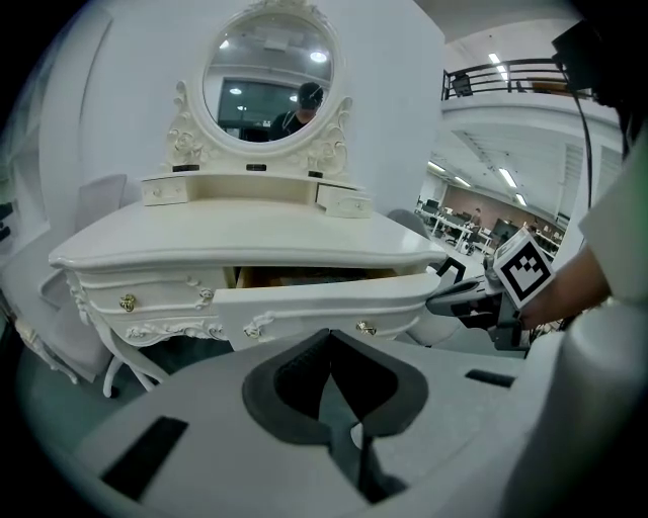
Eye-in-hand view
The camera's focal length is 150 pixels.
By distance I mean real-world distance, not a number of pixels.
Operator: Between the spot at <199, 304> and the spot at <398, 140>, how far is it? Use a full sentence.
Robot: distance from the spot at <398, 140> to the spot at <199, 304> is roughly 89.3 cm
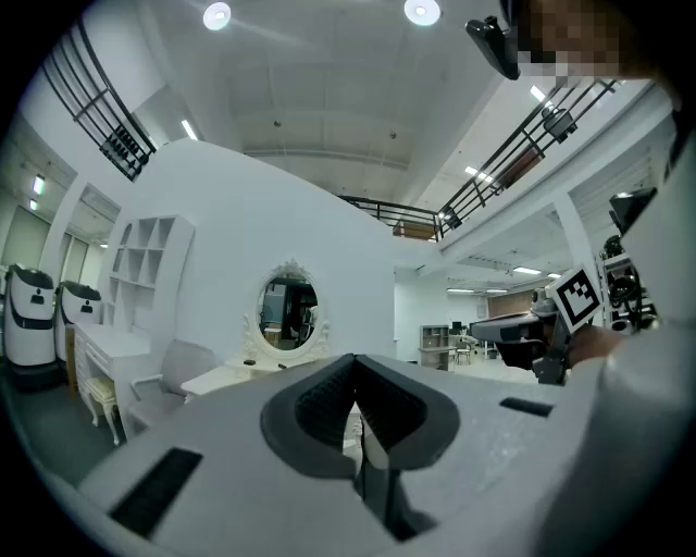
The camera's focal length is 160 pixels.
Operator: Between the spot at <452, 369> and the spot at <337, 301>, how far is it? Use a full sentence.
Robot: distance from the spot at <337, 301> to the spot at <452, 369> is roughly 433.2 cm
